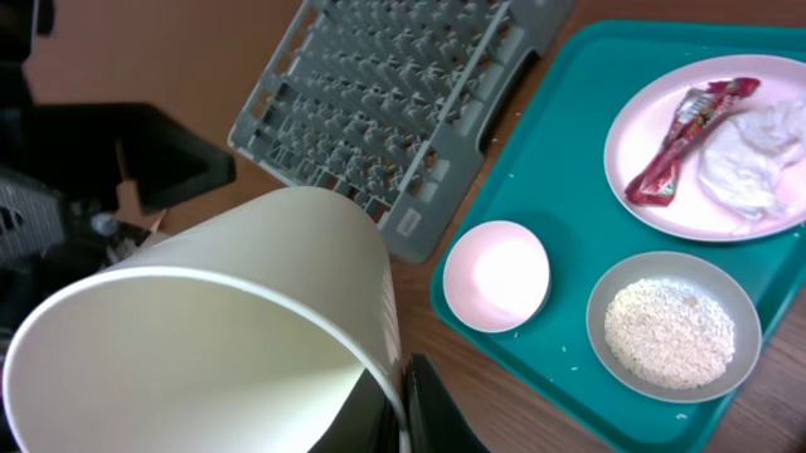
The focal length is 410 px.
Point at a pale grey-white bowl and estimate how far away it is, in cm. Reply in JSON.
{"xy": [656, 264], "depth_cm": 36.0}
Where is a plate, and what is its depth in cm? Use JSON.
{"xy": [693, 219], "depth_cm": 37.7}
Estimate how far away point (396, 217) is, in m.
0.49
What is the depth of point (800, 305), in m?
0.32
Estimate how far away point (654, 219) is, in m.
0.39
